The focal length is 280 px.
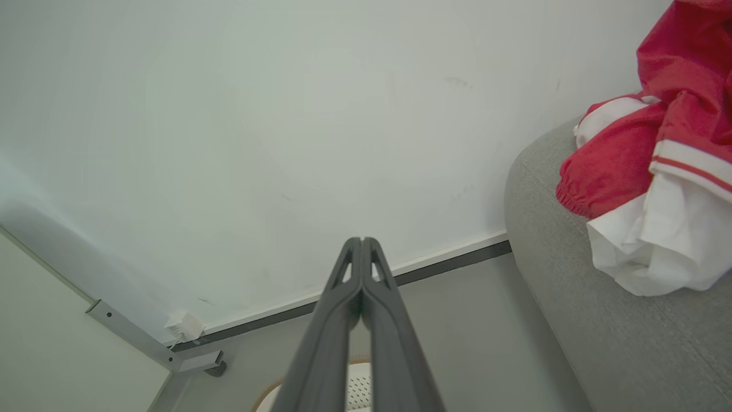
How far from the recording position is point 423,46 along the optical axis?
1.538 ft

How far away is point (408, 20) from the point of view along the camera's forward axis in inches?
17.70

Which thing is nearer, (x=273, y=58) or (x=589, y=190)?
(x=589, y=190)

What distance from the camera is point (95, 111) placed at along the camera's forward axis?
0.55m

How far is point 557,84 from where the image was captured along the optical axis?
0.49 m

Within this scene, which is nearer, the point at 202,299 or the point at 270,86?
the point at 270,86

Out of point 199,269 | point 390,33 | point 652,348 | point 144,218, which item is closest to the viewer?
point 652,348

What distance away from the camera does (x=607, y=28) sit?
17.19 inches

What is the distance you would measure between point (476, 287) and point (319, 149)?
0.47 m

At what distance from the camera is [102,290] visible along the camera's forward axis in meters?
0.84

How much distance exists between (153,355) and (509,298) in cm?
93.2

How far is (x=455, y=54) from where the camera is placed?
472 millimetres

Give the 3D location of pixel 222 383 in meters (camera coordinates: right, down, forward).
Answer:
(-0.396, 0.497, 0.765)

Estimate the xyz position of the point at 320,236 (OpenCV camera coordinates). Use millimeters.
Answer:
(-107, 75, 690)

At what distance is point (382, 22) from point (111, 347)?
0.97m

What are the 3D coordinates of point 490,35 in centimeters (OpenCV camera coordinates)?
(21.2, -28.6, 45.4)

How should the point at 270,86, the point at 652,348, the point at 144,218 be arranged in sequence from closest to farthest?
1. the point at 652,348
2. the point at 270,86
3. the point at 144,218

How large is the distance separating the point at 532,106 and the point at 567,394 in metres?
0.48

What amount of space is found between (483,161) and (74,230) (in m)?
1.06

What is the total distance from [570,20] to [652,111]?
357 millimetres

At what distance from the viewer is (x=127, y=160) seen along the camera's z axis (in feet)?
1.99

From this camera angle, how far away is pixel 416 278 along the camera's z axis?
736 millimetres

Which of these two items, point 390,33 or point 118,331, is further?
point 118,331
